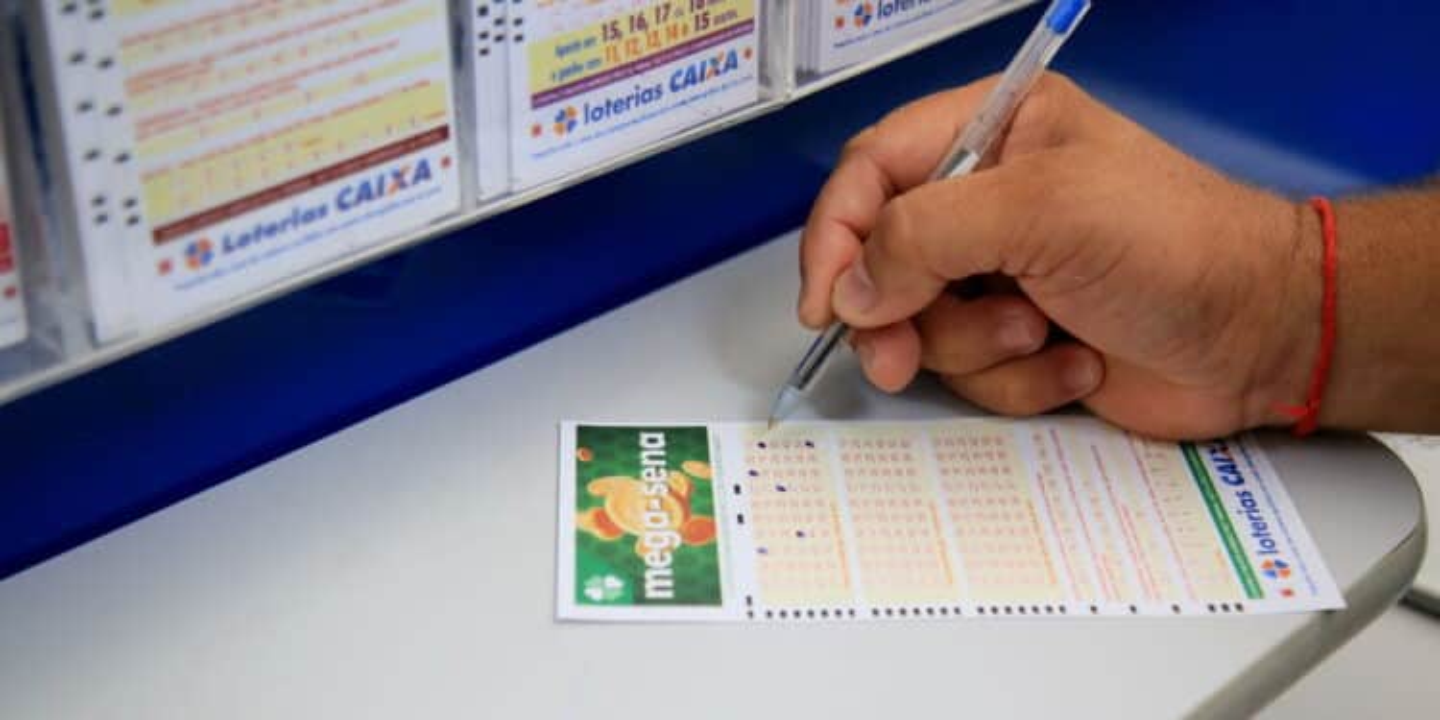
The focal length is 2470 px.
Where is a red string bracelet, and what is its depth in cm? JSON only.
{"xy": [1327, 329], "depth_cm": 62.9}
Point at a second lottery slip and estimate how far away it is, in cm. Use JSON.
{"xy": [920, 527], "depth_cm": 60.3}
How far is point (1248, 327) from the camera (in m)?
0.625
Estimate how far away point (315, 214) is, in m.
0.539
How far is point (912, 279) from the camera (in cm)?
61.7
